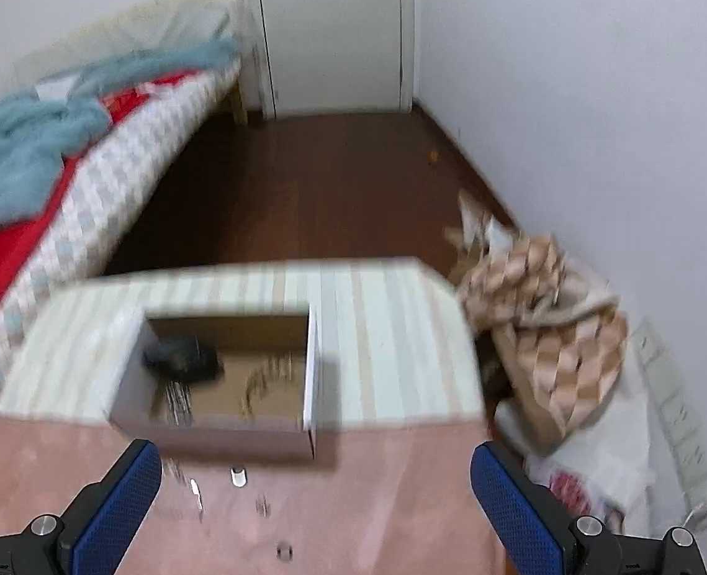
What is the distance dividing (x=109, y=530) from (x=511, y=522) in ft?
0.317

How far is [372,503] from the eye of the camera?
278 millimetres

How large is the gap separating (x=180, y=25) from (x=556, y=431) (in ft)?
7.527

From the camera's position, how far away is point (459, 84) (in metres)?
1.477

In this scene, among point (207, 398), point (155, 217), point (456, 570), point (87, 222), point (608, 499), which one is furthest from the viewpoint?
point (155, 217)

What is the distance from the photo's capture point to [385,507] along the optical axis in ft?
0.906

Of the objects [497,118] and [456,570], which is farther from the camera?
[497,118]

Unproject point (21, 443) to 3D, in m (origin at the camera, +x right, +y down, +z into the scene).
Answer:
(-0.373, 0.164, 0.282)

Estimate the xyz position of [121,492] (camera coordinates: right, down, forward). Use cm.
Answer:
(-5.4, 4.8, 6.9)

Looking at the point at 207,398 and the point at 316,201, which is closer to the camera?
the point at 207,398

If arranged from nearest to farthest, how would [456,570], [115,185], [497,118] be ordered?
[456,570] < [115,185] < [497,118]

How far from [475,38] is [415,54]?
0.860 m

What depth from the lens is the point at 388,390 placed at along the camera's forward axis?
0.358 meters

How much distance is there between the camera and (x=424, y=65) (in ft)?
6.118

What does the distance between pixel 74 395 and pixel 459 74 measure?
1.724 m

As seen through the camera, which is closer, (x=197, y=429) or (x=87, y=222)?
(x=197, y=429)

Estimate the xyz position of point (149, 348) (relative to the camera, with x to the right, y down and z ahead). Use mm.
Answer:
(-193, 54, 323)

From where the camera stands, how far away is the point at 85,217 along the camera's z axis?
0.585m

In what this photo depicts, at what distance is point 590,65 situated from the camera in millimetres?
653

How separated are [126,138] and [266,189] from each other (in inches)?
27.67

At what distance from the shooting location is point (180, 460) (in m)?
0.296

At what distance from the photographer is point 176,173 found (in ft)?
5.365

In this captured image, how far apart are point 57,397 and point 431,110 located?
2084mm
